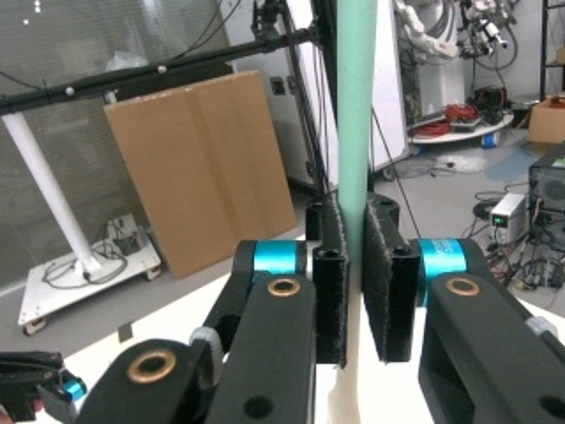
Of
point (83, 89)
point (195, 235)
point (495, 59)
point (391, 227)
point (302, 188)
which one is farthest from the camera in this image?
point (495, 59)

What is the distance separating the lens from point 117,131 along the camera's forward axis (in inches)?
70.01

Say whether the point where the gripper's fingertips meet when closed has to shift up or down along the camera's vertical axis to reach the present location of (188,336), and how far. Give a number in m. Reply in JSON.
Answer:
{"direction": "down", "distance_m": 0.174}

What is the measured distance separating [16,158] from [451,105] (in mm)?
2914

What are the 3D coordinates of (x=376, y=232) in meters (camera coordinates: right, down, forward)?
(0.021, 0.005, 0.086)

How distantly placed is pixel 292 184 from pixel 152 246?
1.001 m

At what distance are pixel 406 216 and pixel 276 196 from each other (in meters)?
0.757

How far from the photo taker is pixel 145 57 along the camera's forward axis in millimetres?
2425

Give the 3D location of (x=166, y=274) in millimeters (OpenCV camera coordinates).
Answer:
(-630, 345, 2157)

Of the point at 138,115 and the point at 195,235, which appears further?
the point at 195,235

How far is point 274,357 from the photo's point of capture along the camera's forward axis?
51 millimetres

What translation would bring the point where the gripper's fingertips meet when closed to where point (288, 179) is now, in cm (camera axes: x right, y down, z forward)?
(3.2, -23.6, 259.6)

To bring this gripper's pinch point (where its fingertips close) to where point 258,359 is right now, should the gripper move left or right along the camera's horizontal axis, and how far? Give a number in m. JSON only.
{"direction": "left", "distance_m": 0.020}

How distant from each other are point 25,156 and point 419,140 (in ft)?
8.030

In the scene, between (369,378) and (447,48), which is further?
(447,48)

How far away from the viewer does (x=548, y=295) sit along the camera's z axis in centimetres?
138.2

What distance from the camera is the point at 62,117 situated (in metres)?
2.183

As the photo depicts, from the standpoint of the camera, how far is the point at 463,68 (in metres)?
3.032

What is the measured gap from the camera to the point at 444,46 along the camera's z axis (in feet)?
8.748

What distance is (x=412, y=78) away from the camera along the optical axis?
3124mm

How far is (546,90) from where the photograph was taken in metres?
2.853

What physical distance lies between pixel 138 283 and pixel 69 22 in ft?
4.914

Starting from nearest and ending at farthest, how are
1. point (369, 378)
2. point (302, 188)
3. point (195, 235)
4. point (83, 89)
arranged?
1. point (369, 378)
2. point (83, 89)
3. point (195, 235)
4. point (302, 188)

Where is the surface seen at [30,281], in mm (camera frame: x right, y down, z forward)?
(-1435, 400, 2288)

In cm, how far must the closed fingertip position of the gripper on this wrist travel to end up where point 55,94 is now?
117.1

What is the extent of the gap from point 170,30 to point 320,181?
5.432 feet
